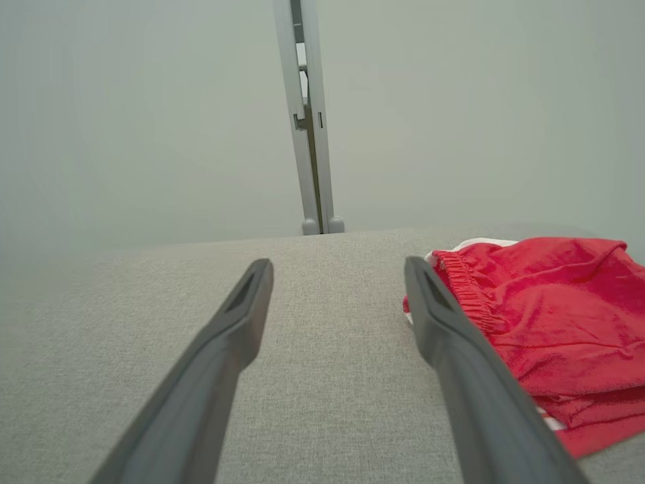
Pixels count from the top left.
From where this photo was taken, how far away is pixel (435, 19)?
65.5 centimeters

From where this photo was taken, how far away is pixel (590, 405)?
19.9 centimeters

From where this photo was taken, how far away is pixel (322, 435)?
22.2 centimeters

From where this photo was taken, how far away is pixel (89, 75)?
74.2 centimeters

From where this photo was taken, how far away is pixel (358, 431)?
22.2 centimeters

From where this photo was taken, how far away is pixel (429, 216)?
84.8 centimeters

